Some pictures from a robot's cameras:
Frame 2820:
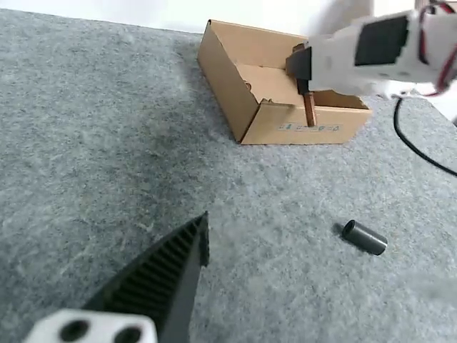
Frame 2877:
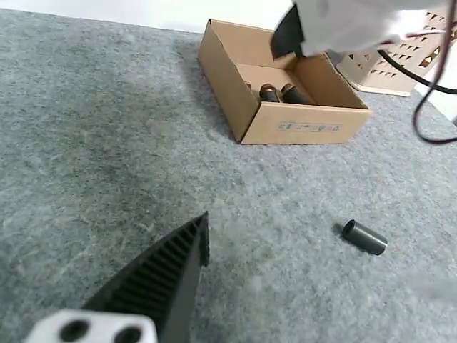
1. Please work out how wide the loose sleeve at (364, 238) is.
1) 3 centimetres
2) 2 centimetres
2
